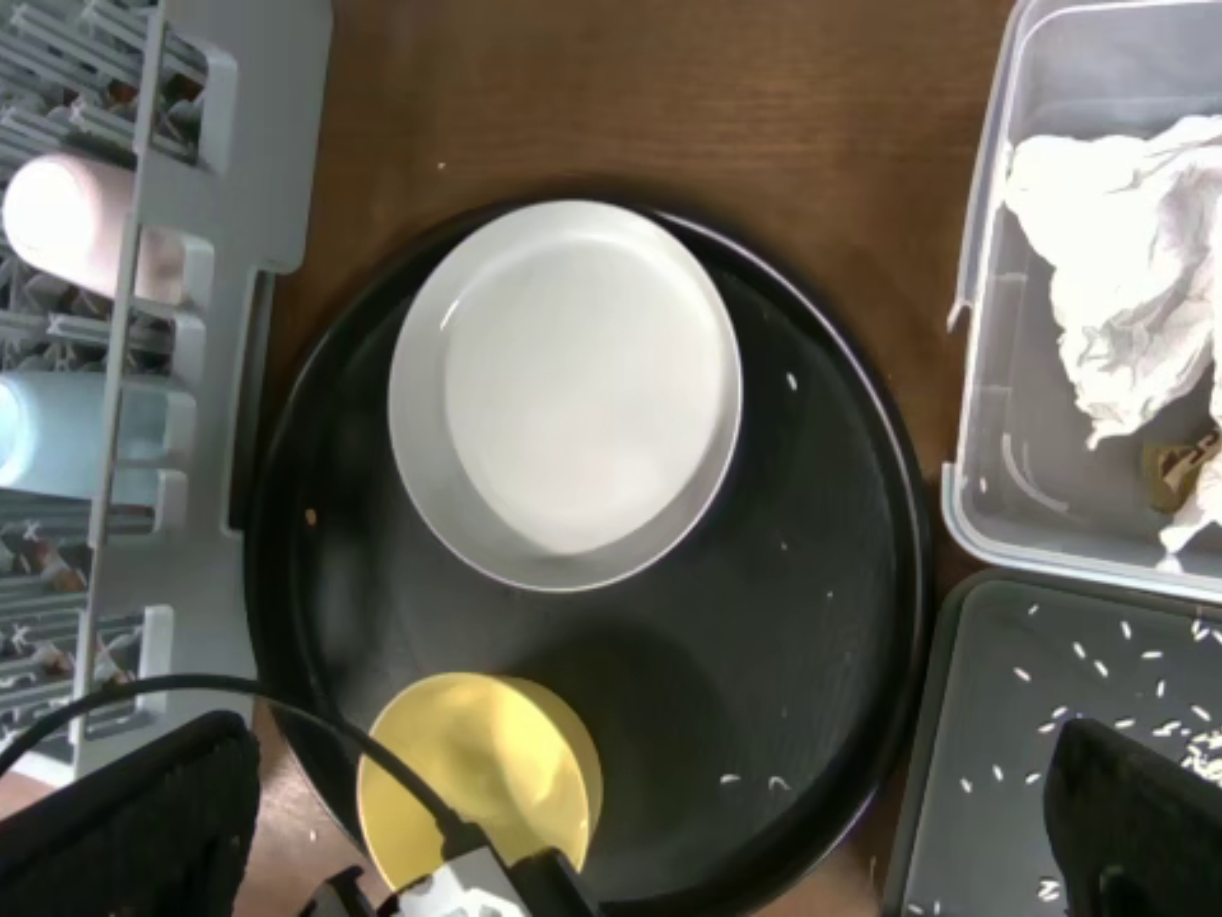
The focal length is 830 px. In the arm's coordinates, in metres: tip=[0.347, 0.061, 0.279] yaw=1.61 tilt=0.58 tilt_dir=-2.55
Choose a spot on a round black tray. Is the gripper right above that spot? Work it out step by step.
Round black tray: at (737, 666)
Going straight down, the gripper lands at: (860, 573)
Gap right in the image ~ -0.056 m
Gap up in the image ~ -0.045 m
Image right, in the arm's axes = (cos(yaw), sin(yaw)) = (cos(1.61), sin(1.61)) = (-0.039, 0.999)
Image up, in the arm's axes = (-sin(yaw), cos(yaw)) = (-0.999, -0.039)
Move = gap right * image right + gap up * image up = -0.056 * (-0.039, 0.999) + (-0.045) * (-0.999, -0.039) = (0.047, -0.054) m
Goal = tip + move = (0.347, 0.061) + (0.047, -0.054) = (0.394, 0.007) m
Length of the move = sqrt(0.047**2 + (-0.054)**2) = 0.072 m
Lined up (within 0.02 m)? 0.072 >= 0.02, so no
